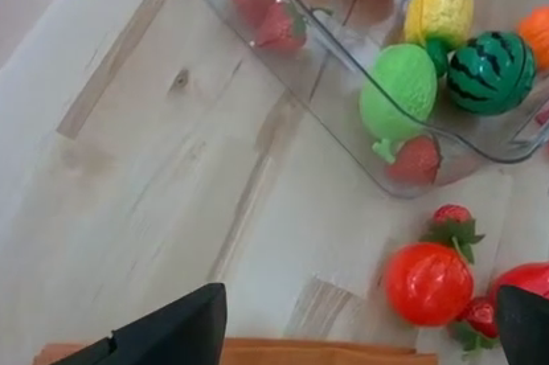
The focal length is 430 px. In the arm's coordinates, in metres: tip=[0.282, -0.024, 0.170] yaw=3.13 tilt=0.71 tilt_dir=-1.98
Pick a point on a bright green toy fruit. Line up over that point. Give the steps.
Bright green toy fruit: at (404, 69)
Spot straight below the gripper: (253, 335)
Gap right in the image ≈ 0.081 m
Gap up in the image ≈ 0.169 m
Image right, in the arm's axes = (cos(yaw), sin(yaw)) = (cos(3.13), sin(3.13)) = (-1.000, 0.012)
Image up, in the arm's axes = (-sin(yaw), cos(yaw)) = (-0.012, -1.000)
Move = gap right × image right + gap up × image up = 0.081 × (-1.000, 0.012) + 0.169 × (-0.012, -1.000) = (-0.083, -0.168) m
Goal = tip + move = (0.282, -0.024) + (-0.083, -0.168) = (0.199, -0.192) m
Distance to move = √((-0.083)² + (-0.168)²) = 0.187 m
Lined up already (within 0.02 m)? 0.187 ≥ 0.02, so no
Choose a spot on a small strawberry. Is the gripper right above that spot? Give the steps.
Small strawberry: at (413, 169)
Spot straight below the gripper: (253, 335)
Gap right in the image ≈ 0.100 m
Gap up in the image ≈ 0.111 m
Image right, in the arm's axes = (cos(yaw), sin(yaw)) = (cos(3.13), sin(3.13)) = (-1.000, 0.012)
Image up, in the arm's axes = (-sin(yaw), cos(yaw)) = (-0.012, -1.000)
Move = gap right × image right + gap up × image up = 0.100 × (-1.000, 0.012) + 0.111 × (-0.012, -1.000) = (-0.101, -0.110) m
Goal = tip + move = (0.282, -0.024) + (-0.101, -0.110) = (0.181, -0.134) m
Distance to move = √((-0.101)² + (-0.110)²) = 0.149 m
Lined up (within 0.02 m)? 0.149 ≥ 0.02, so no
